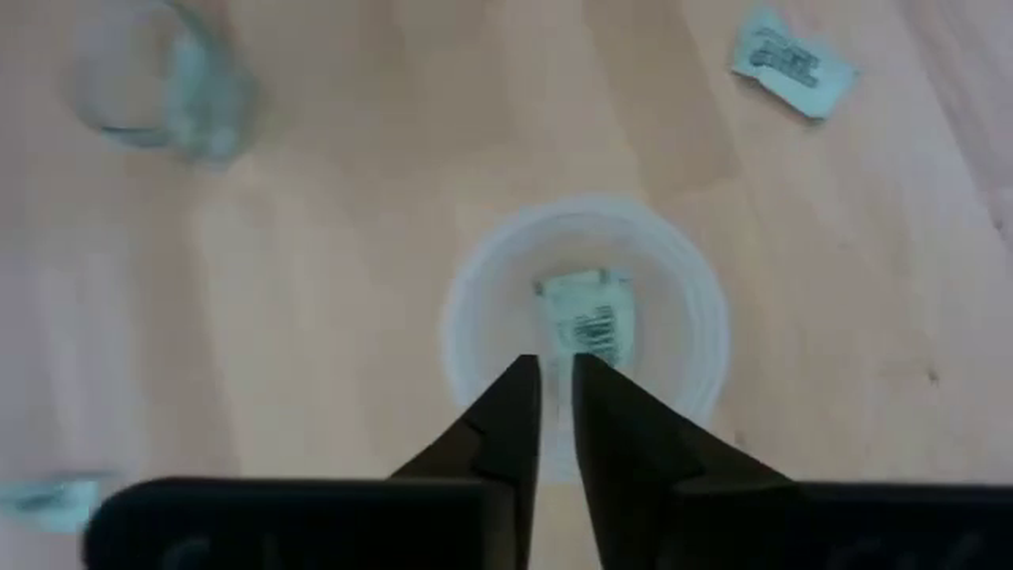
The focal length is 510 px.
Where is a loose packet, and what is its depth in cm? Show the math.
Position in the image: (793, 64)
Endpoints: (737, 31), (839, 99)
Span in pixels = √((839 - 737)² + (99 - 31)²) = 123 px
Actual span ≈ 5.7 cm
Depth = focal length · actual span / span in pixels = 510 · 5.7 / 123 = 23.6 cm
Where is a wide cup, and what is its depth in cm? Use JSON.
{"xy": [695, 317], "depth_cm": 19.2}
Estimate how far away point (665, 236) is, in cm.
19.2
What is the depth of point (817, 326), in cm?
22.5
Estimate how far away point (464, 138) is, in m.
0.256
